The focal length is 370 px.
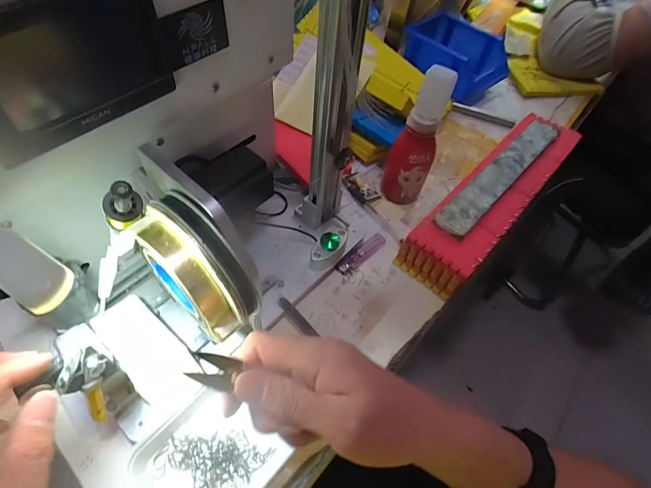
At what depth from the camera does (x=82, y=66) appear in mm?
233

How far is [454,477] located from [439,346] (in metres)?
1.344

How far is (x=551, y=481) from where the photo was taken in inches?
11.88

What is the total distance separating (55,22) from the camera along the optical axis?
0.211m

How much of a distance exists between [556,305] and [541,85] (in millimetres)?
782

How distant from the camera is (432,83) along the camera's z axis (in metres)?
0.433

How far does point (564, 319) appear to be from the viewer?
4.089 ft

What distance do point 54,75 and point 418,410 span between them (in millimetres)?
322

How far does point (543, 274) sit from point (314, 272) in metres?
0.992

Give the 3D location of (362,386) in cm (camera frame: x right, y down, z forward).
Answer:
(2.2, 8.8, 23.0)

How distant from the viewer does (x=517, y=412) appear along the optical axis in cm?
147.7

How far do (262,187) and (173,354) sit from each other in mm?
209

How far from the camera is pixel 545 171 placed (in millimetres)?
531

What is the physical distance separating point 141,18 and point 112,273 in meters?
0.180

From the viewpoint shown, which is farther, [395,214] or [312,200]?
[395,214]

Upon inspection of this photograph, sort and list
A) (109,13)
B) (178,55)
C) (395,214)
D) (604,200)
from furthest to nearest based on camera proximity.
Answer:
(604,200)
(395,214)
(178,55)
(109,13)

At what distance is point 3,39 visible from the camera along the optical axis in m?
0.196

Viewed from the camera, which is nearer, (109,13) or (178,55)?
(109,13)

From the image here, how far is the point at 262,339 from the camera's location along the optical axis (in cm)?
24.1

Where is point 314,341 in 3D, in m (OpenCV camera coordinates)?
(-0.008, 0.064, 0.242)

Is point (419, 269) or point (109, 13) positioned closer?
point (109, 13)

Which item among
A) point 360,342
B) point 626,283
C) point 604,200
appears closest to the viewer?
point 360,342

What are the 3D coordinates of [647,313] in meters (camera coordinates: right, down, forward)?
(0.885, 0.194, 1.083)
